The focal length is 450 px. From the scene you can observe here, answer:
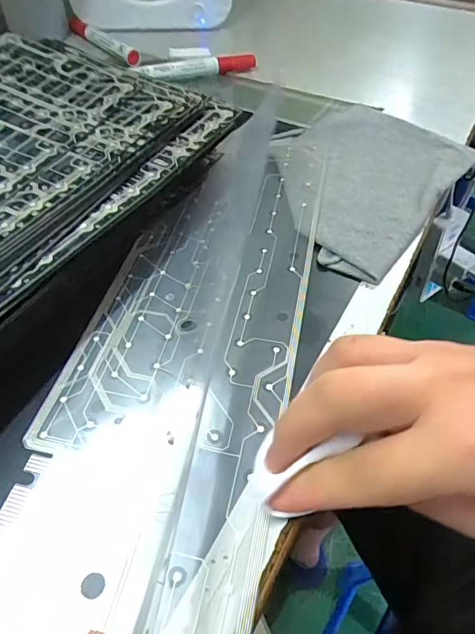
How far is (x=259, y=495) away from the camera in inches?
7.22

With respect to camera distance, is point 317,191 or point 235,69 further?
point 235,69

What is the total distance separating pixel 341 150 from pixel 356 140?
0.02 meters

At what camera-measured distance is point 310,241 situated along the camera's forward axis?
0.29 metres

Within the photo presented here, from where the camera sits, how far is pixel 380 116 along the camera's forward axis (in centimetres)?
39.2

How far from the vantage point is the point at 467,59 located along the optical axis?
2.369 ft

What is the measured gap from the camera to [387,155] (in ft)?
1.17

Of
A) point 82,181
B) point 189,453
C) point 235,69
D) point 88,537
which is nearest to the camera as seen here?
point 88,537

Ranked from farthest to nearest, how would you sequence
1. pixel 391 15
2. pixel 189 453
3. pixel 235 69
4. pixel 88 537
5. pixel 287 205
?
pixel 391 15
pixel 235 69
pixel 287 205
pixel 189 453
pixel 88 537

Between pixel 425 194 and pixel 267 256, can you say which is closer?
pixel 267 256

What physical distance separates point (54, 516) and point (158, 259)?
0.15 meters

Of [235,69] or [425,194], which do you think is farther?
[235,69]

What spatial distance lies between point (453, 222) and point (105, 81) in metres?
0.71

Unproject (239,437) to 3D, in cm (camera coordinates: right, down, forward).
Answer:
(0.1, 5.4, 20.3)

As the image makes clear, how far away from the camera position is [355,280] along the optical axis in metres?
0.27

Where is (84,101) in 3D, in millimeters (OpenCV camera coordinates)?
(-99, -140, 293)

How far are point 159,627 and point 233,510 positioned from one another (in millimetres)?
47

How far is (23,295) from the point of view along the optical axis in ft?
0.66

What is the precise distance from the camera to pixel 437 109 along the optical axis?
2.796 feet

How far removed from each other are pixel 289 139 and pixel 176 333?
213 millimetres

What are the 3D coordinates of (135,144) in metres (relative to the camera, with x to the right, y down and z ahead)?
(-0.061, -0.103, 0.269)

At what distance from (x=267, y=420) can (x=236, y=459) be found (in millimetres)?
24

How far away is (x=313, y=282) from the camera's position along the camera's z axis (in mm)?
270
